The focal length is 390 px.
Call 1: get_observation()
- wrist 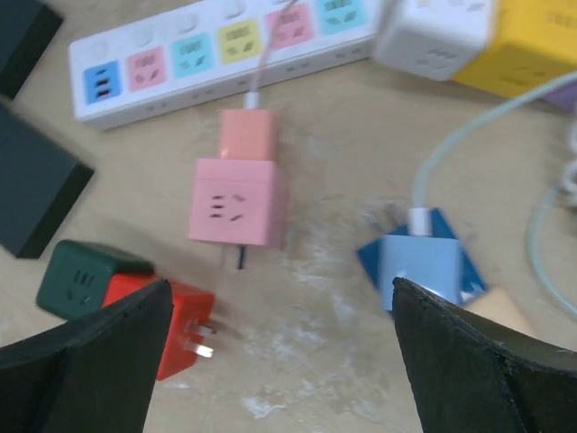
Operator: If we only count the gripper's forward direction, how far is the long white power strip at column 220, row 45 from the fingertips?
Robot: 24.3 cm
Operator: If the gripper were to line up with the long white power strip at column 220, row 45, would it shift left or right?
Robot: left
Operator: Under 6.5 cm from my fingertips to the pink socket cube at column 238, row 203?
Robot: nope
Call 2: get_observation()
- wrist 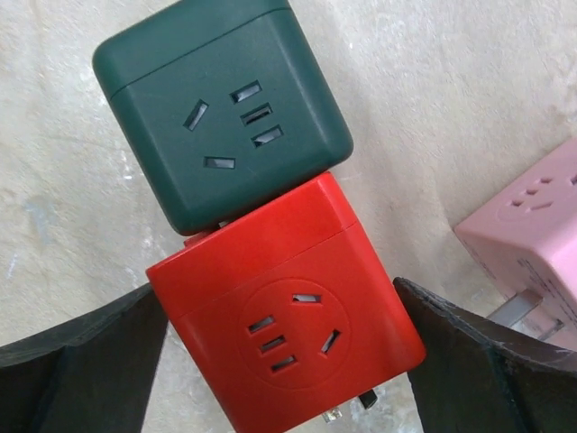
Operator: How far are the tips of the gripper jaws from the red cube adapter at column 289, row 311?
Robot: 4.5 cm
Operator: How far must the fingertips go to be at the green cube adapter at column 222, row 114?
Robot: 7.3 cm
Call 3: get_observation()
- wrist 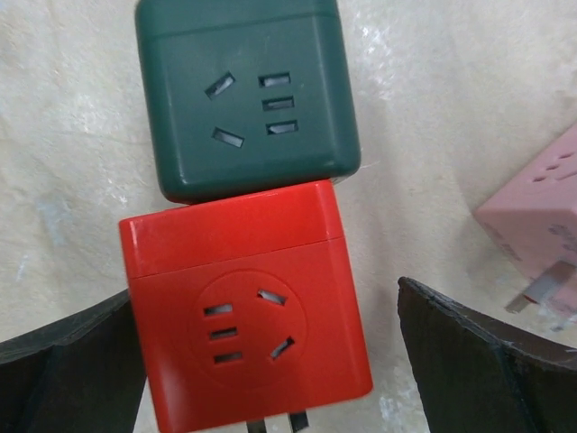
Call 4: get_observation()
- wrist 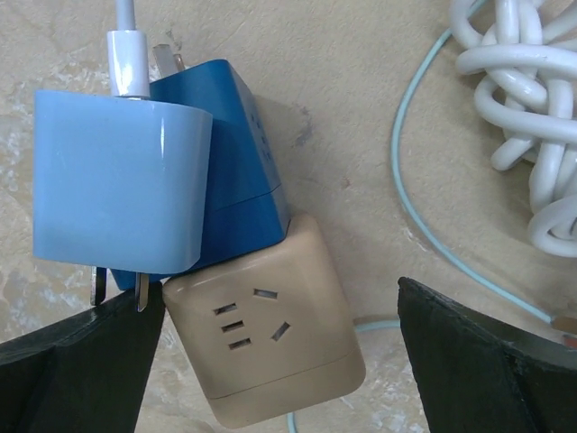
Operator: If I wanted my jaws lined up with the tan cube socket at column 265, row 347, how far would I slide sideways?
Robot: left by 0.4 cm
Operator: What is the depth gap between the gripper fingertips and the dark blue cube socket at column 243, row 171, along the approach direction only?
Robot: 0.9 cm
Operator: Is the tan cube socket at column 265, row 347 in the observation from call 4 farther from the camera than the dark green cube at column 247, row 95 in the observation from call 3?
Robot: yep
